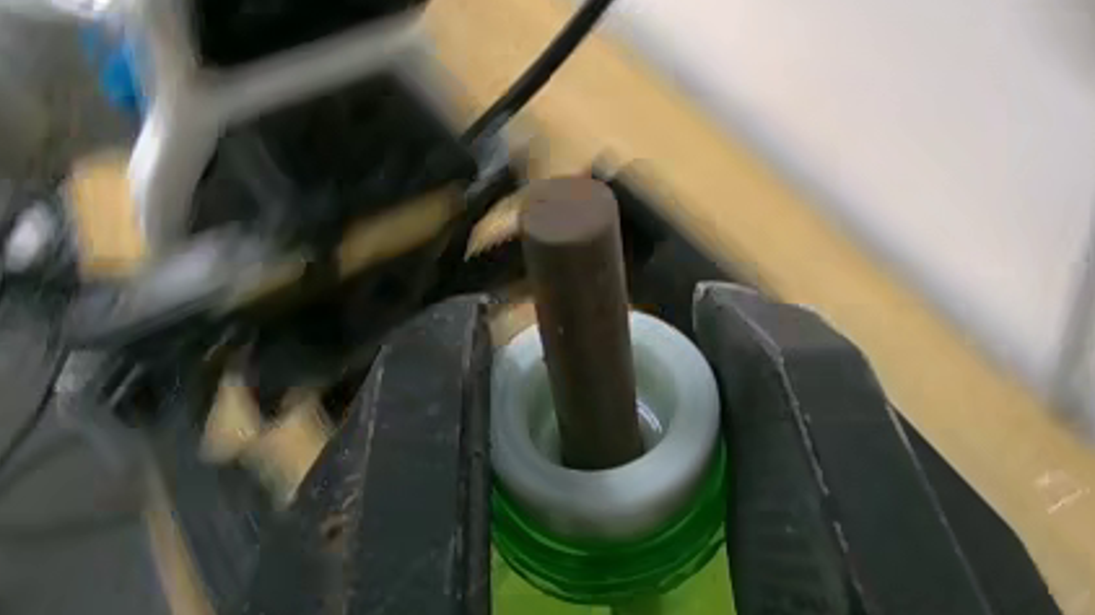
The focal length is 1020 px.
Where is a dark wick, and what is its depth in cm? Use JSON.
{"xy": [582, 317], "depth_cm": 8.1}
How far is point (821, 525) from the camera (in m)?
0.07
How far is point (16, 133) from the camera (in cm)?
23.1
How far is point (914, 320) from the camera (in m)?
0.38
